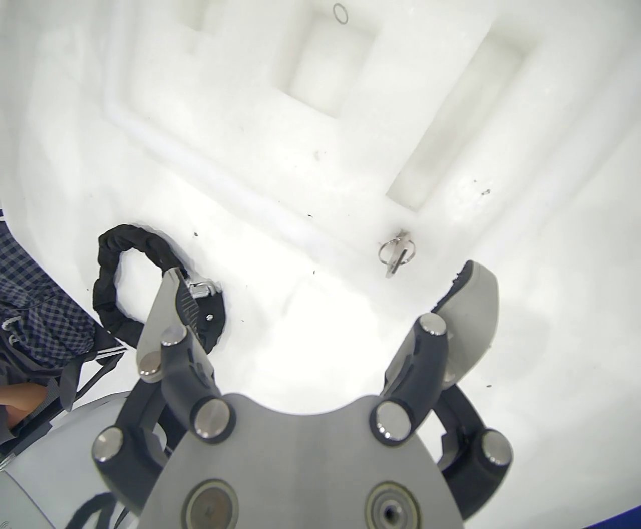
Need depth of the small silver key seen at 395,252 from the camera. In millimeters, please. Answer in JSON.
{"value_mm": 151}

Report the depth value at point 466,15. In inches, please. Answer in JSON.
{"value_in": 4.1}

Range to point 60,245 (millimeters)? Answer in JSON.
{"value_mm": 361}

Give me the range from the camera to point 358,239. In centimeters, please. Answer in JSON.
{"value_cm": 15.7}

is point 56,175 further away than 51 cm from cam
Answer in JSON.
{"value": false}

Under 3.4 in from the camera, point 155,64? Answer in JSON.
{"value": false}

